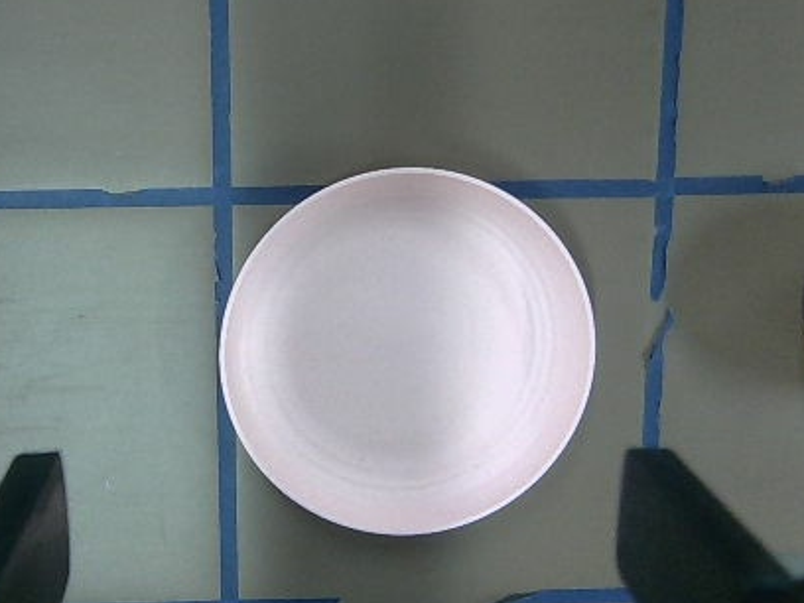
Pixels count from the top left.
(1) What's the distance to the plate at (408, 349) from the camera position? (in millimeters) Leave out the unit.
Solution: 507
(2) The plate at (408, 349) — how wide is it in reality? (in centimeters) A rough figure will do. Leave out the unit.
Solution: 20
